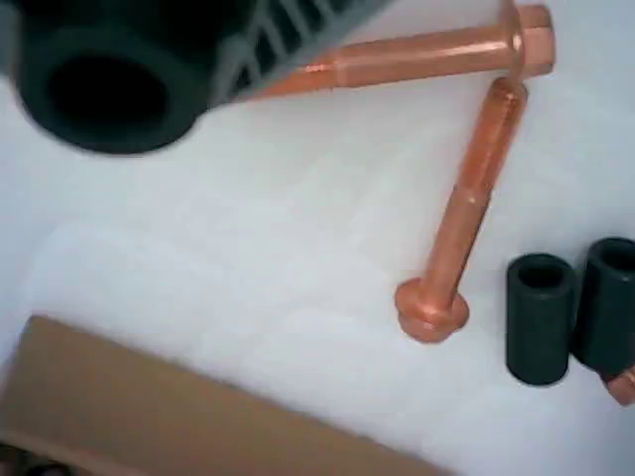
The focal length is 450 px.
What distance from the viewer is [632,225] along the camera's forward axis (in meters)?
0.140

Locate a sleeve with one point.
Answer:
(99, 88)
